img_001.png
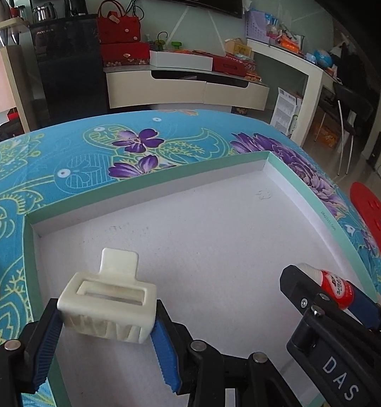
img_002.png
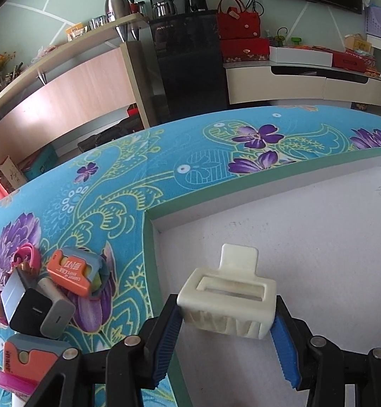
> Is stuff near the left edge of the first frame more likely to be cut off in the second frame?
no
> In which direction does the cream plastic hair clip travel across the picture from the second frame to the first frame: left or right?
left
